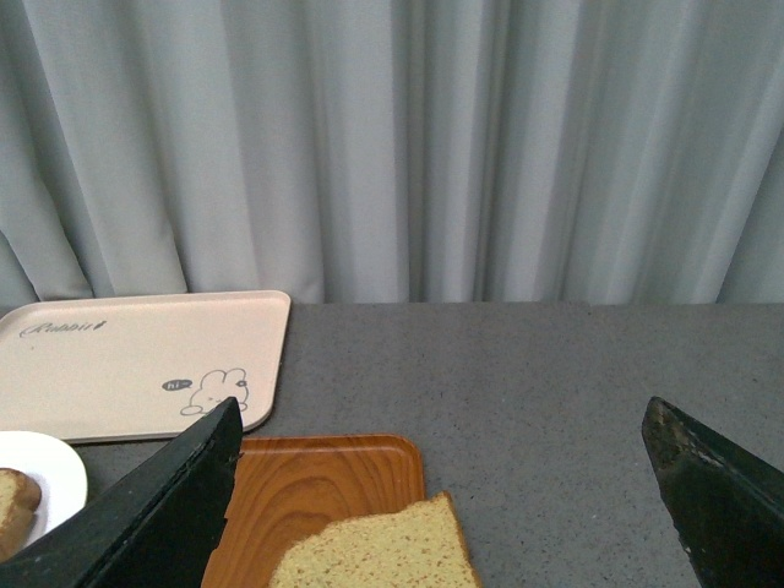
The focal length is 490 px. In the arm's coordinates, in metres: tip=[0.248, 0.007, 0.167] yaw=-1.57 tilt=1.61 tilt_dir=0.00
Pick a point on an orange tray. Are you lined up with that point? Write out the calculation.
Orange tray: at (300, 484)
Spot straight below the gripper: below the picture
Offset right in the picture ≈ -0.096 m
Offset up in the picture ≈ 0.223 m
Picture right, in the arm's axes = (cos(yaw), sin(yaw)) = (cos(-1.57), sin(-1.57)) = (0.001, -1.000)
Picture up, in the arm's axes = (-sin(yaw), cos(yaw)) = (1.000, 0.001)
Move = offset right * picture right + offset up * picture up = -0.096 * (0.001, -1.000) + 0.223 * (1.000, 0.001) = (0.223, 0.096) m
New position = tip + move = (0.248, 0.007) + (0.223, 0.096) = (0.471, 0.103) m
Distance to move = sqrt(0.223^2 + 0.096^2) = 0.243 m
Lined up (within 0.02 m)? 0.243 >= 0.02, so no
